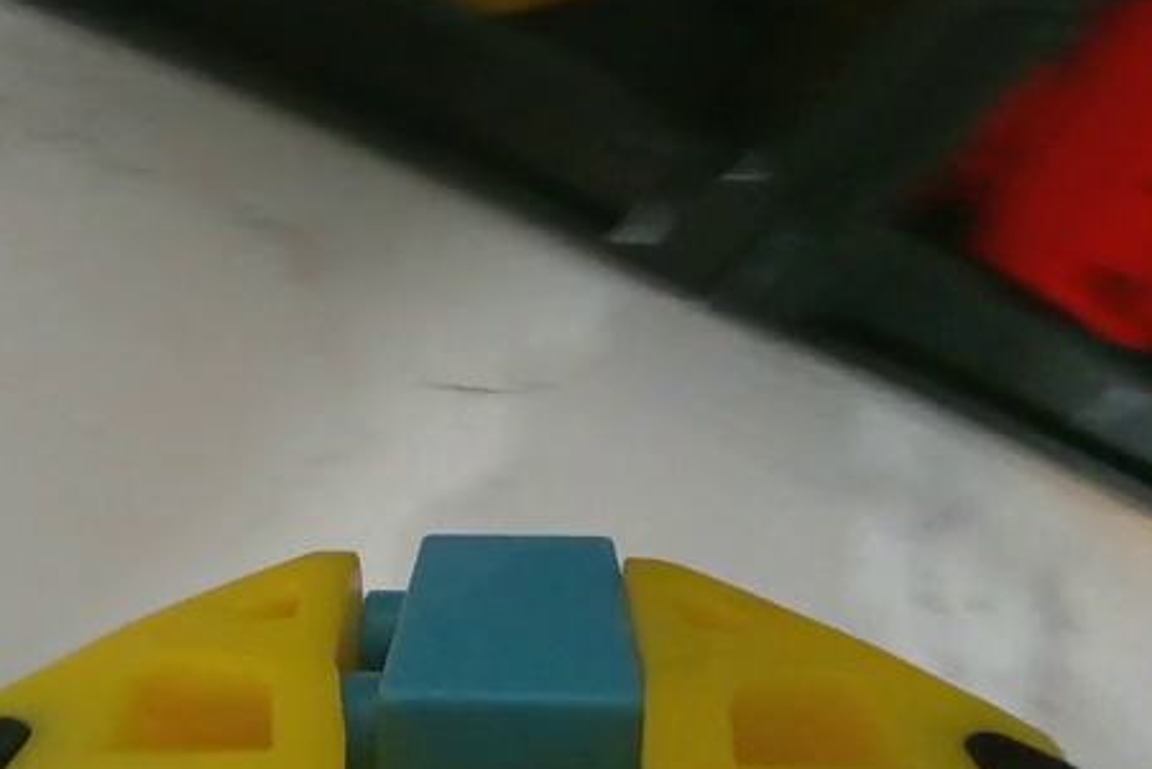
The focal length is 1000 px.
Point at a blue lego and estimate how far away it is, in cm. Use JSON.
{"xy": [507, 744], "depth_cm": 6.2}
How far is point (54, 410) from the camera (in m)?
0.16
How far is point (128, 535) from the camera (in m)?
0.16
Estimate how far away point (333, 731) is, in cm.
6.4
